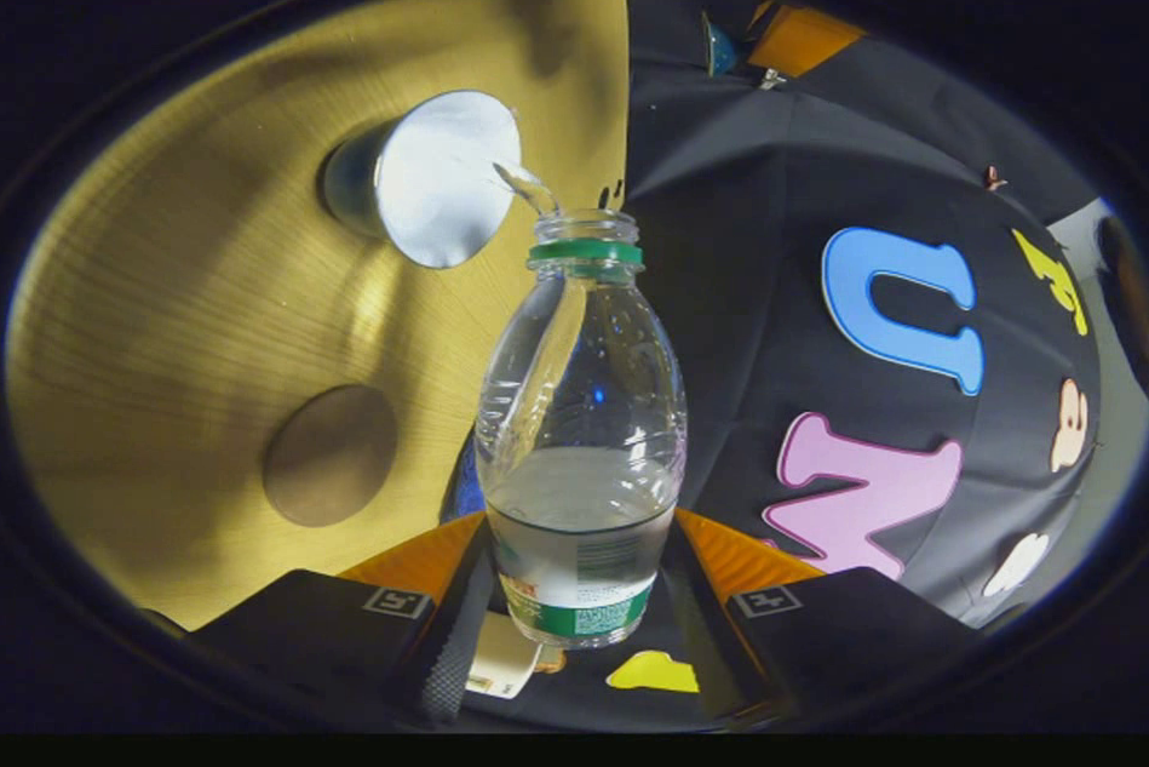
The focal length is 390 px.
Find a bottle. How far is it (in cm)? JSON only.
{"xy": [580, 422], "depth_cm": 9.8}
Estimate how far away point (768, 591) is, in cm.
7.2
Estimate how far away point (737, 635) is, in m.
0.06
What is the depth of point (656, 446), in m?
0.10
